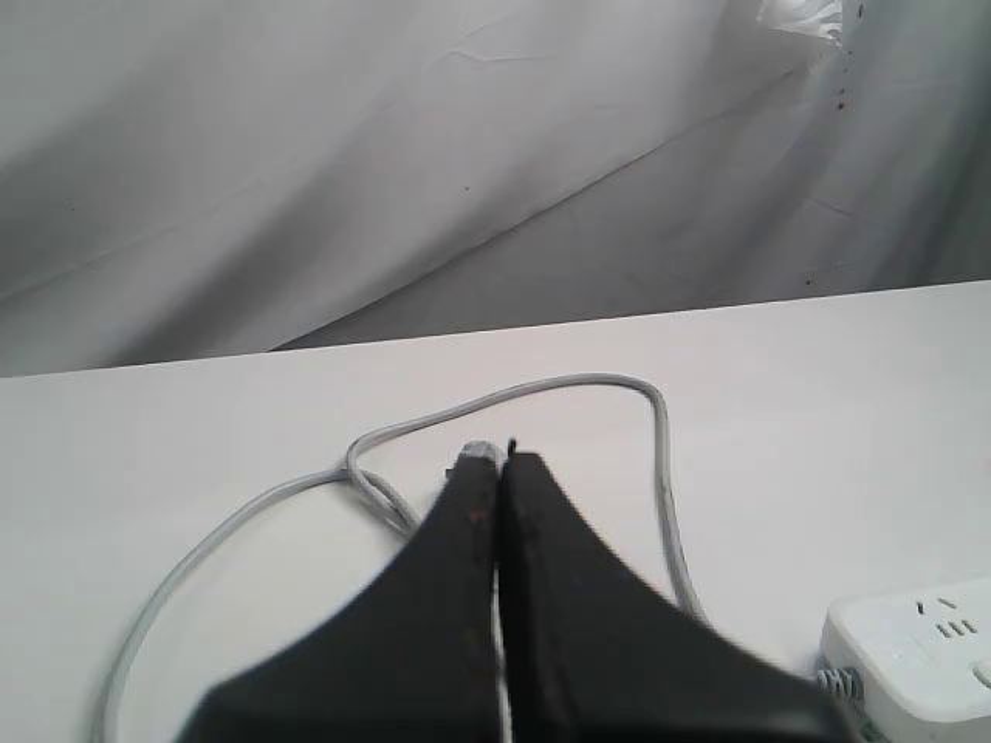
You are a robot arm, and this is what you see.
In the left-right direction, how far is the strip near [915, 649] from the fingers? My estimate is 17.7 cm to the right.
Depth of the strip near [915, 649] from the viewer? 32.5 cm.
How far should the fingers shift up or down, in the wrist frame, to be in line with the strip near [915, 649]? The strip near [915, 649] is 16.6 cm down.
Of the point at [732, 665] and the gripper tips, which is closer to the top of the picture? The gripper tips are nearer the top of the picture than the point at [732, 665].
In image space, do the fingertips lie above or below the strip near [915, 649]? In the picture, the fingertips are above the strip near [915, 649].
